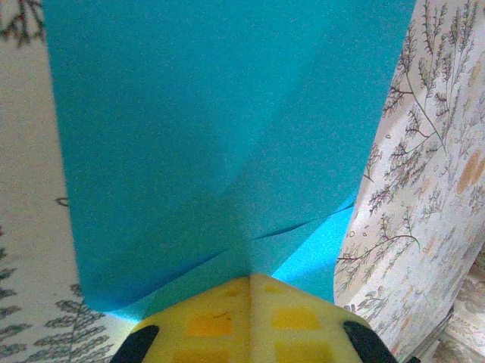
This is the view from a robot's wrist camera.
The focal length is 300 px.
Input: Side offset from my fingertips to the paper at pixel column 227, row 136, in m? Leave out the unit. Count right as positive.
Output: -0.006
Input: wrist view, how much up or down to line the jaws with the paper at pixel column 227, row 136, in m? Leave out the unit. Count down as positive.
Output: -0.052
